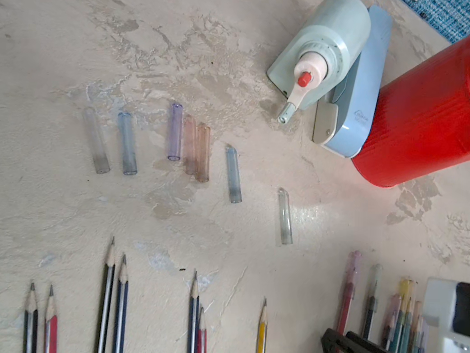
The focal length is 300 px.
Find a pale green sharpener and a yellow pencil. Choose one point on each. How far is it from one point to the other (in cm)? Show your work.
Pale green sharpener: pixel (334, 32), depth ≈ 25.0 cm
Yellow pencil: pixel (262, 326), depth ≈ 25.2 cm
Difference in the image plane ≈ 23.6 cm
Depth difference = 25.2 − 25.0 = 0.2 cm
Distance = √(difference in the image plane² + depth difference²) = √(23.6² + 0.2²) = 23.6 cm
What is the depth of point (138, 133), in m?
0.243
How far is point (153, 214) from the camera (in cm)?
23.5
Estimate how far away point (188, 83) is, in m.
0.272
